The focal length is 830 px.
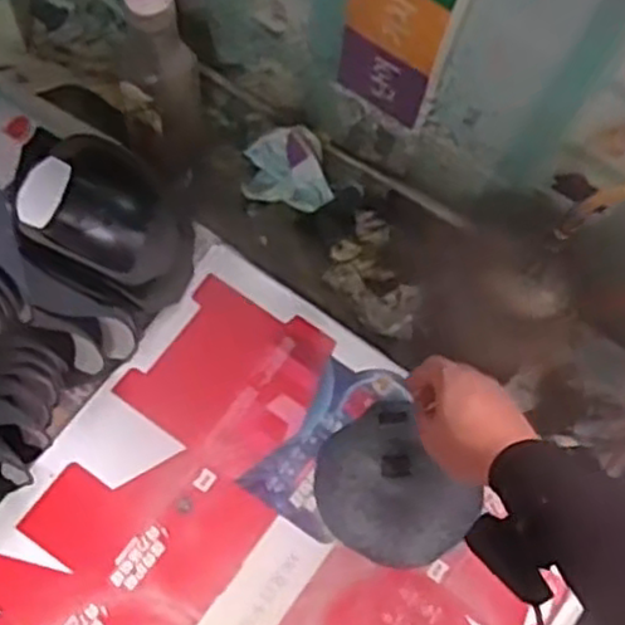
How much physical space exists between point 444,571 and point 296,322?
0.901 feet

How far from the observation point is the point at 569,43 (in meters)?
0.666

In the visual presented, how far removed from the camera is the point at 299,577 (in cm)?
70.8

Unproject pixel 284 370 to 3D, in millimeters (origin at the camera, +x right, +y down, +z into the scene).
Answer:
(-27, 58, 794)

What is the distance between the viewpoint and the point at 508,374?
80.3 centimetres

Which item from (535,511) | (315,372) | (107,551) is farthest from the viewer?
(315,372)

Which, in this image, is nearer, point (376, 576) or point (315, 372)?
point (376, 576)

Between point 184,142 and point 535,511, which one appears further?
point 184,142

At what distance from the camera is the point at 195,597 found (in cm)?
69.1

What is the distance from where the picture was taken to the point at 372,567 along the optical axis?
0.717 metres

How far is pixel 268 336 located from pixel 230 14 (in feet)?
1.038

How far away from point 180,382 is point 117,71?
0.384 m

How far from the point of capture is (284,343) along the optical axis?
31.70 inches

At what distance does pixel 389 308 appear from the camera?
837mm

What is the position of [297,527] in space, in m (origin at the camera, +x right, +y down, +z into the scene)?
(-0.014, 0.194, 0.725)

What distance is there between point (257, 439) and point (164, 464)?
3.50 inches

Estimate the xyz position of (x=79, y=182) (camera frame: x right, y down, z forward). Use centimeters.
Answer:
(-20.8, -11.0, 75.9)

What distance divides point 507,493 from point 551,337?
26.4cm

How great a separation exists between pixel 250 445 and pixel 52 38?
50.7 centimetres

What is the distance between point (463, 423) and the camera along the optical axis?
0.633 m

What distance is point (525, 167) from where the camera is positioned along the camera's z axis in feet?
2.563

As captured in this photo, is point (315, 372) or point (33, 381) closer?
point (33, 381)

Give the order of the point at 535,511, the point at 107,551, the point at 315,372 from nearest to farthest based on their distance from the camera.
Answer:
the point at 535,511, the point at 107,551, the point at 315,372
